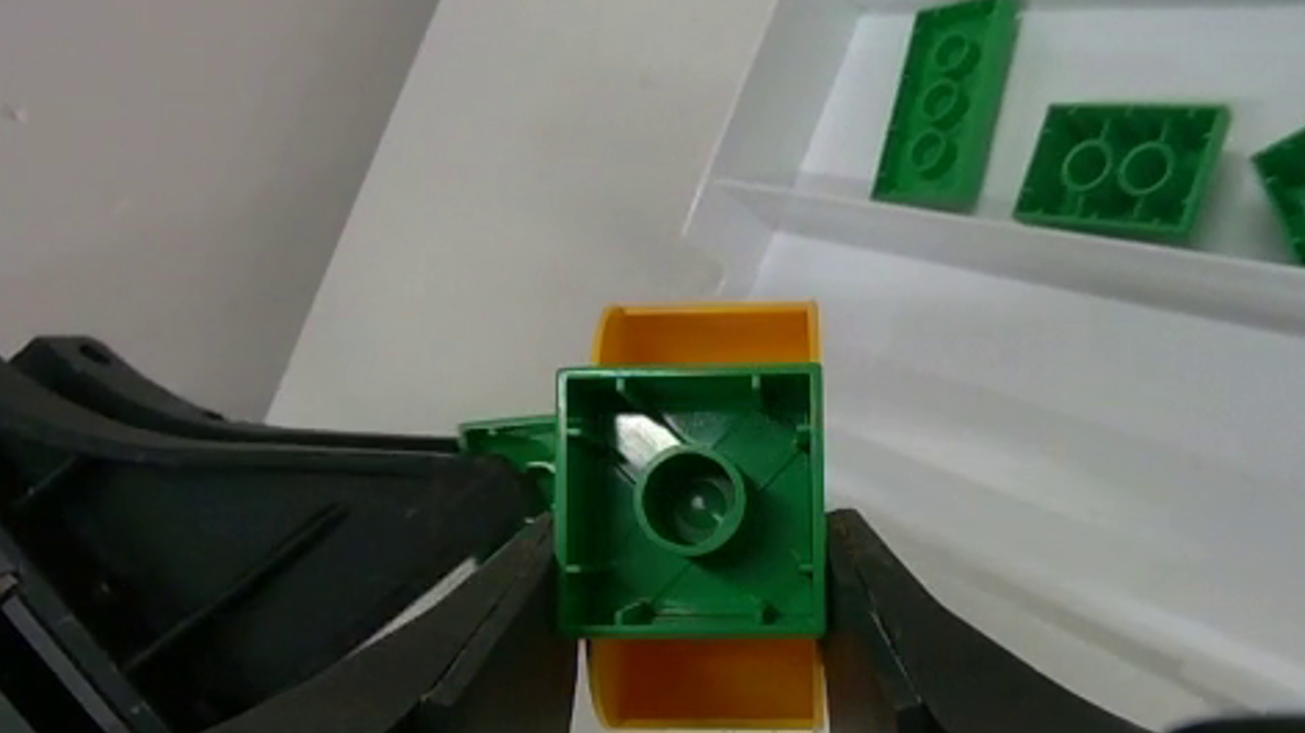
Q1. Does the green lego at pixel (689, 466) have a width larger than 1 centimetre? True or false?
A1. true

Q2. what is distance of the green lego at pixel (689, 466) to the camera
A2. 13.0 centimetres

